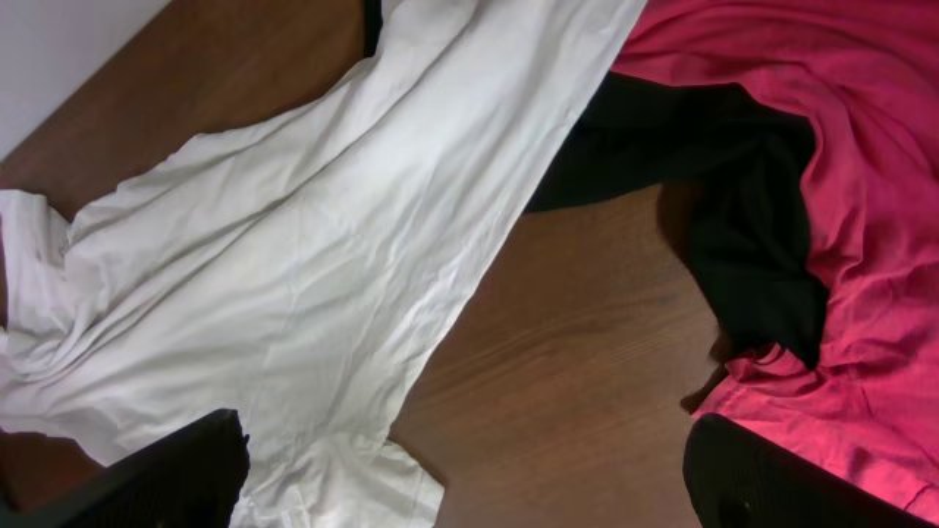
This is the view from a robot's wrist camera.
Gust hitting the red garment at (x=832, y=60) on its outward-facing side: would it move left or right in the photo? left
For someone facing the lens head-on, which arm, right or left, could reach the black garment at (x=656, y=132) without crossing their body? left
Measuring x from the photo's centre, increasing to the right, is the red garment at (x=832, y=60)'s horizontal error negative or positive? positive
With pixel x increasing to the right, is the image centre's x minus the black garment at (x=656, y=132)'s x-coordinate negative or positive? negative
